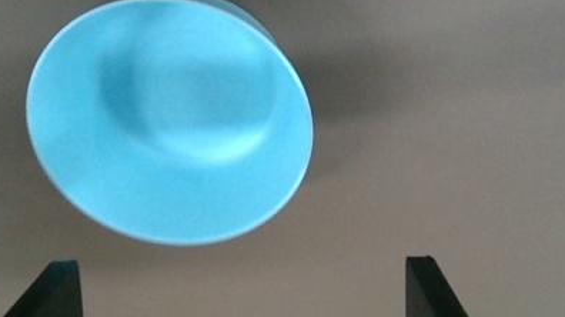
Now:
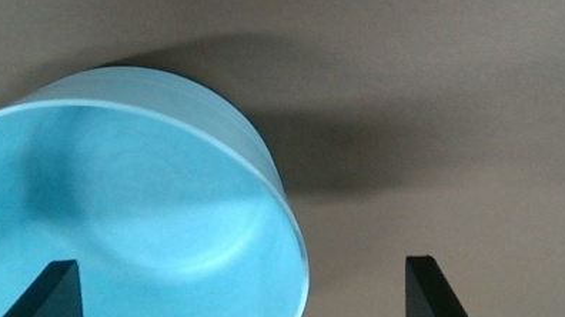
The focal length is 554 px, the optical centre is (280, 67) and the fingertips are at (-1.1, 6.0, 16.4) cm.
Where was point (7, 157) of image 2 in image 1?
[91, 61]
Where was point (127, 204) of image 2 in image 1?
[176, 103]
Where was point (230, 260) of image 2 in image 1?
[253, 147]
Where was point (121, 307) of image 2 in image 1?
[172, 184]
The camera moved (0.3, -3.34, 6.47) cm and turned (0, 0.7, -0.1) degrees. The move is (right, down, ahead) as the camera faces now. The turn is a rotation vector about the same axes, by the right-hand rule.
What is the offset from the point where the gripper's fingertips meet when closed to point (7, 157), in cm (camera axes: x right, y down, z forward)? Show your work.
Match in image 1: (91, 61)
Lens distortion: small
With the camera's turn undone = (91, 61) rotated by (0, -0.7, 0.1) degrees = (83, 61)
Shift in y = 61 - 157 = -96 px
Pixels from centre = 61 - 67 = -6 px
Depth = (focal length * move down - pixels from centre * move ahead) / shift = (554 * (-3.34) - (-6) * 6.47) / (-96) = (-1850.36 - (-38.82)) / (-96) = -1811.54 / (-96) = 18.9 cm
Right of the camera = (x - centre x) * depth / focal length = (7 - 280) * 18.9 / 554 = -9.3 cm
Down from the camera = (y - centre y) * depth / focal length = (157 - 67) * 18.9 / 554 = 3.1 cm
Offset = (right, down, depth) - fingertips = (-9.3, 3.1, 18.9) - (-1.1, 6.0, 16.4) = (-8.2, -2.9, 2.5) cm
Between the fingers? no
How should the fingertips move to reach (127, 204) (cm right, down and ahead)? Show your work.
Match in image 1: (176, 103)
Lens distortion: small
With the camera's turn undone = (176, 103) rotated by (0, -0.7, 0.1) degrees = (169, 103)
Shift in y = 103 - 204 = -101 px
Pixels from centre = 103 - 67 = 36 px
Depth = (focal length * move down - pixels from centre * move ahead) / shift = (554 * (-3.34) - 36 * 6.47) / (-101) = (-1850.36 - 232.92) / (-101) = -2083.28 / (-101) = 20.6 cm
Right of the camera = (x - centre x) * depth / focal length = (127 - 280) * 20.6 / 554 = -5.7 cm
Down from the camera = (y - centre y) * depth / focal length = (204 - 67) * 20.6 / 554 = 5.1 cm
Offset = (right, down, depth) - fingertips = (-5.7, 5.1, 20.6) - (-1.1, 6.0, 16.4) = (-4.6, -0.9, 4.2) cm
Between the fingers? no
